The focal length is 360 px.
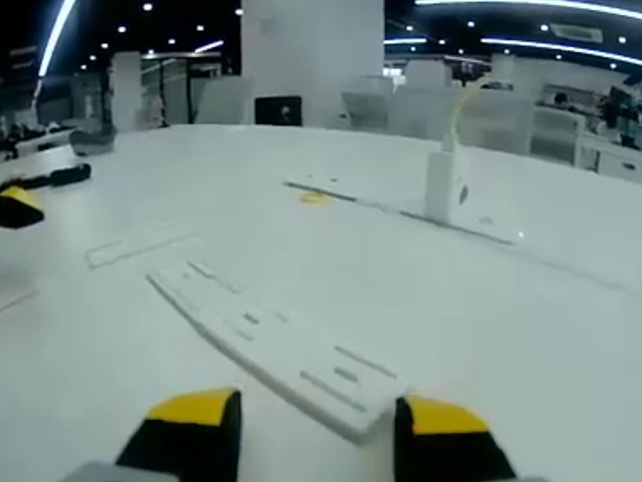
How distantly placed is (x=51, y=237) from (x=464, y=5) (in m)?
5.36

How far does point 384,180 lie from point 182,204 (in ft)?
0.81

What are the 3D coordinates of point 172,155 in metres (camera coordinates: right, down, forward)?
(-0.308, -0.177, 0.673)

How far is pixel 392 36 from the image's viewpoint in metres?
4.67

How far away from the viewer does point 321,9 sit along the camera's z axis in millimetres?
2509

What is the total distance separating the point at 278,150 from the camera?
2.140 ft

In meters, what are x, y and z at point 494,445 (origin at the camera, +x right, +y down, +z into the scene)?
(0.046, 0.054, 0.074)

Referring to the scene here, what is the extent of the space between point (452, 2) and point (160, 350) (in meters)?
5.16

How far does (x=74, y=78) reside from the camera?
4071mm

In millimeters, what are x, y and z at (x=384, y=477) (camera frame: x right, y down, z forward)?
(21, 78, 97)

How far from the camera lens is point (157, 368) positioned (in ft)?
0.47

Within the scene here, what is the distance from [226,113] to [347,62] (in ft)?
5.19

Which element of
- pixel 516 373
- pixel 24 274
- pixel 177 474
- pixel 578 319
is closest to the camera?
pixel 177 474

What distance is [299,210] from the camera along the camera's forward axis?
1.117 feet

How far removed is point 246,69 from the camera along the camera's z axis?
123.44 inches

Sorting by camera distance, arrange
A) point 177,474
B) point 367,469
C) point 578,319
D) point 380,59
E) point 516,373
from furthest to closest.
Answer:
point 380,59 > point 578,319 > point 516,373 > point 367,469 > point 177,474

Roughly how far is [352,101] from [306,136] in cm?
189.0

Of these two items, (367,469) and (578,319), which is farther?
(578,319)

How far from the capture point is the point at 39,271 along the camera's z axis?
0.728ft

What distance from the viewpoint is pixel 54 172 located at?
495 mm

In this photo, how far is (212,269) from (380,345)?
4.96 inches

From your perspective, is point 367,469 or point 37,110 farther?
point 37,110
